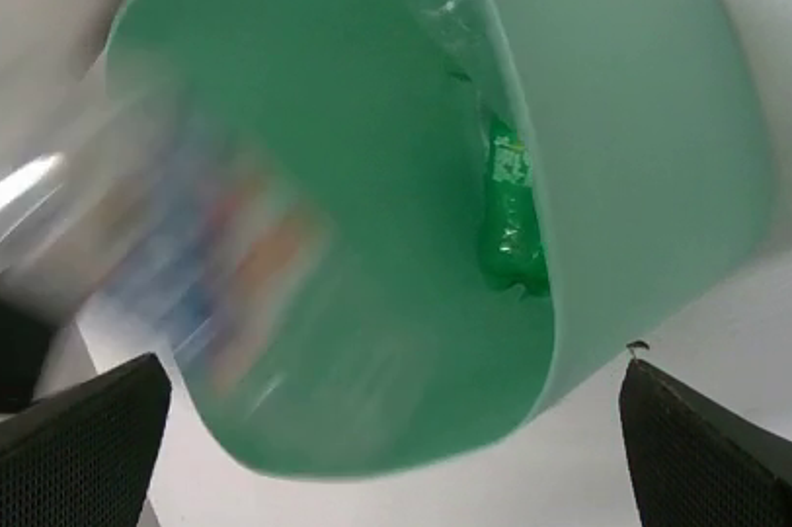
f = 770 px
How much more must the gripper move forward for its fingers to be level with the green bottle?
around 0.229 metres

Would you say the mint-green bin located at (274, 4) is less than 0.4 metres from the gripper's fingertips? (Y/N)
Y

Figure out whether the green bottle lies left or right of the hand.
right

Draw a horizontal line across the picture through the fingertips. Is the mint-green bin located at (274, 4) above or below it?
above

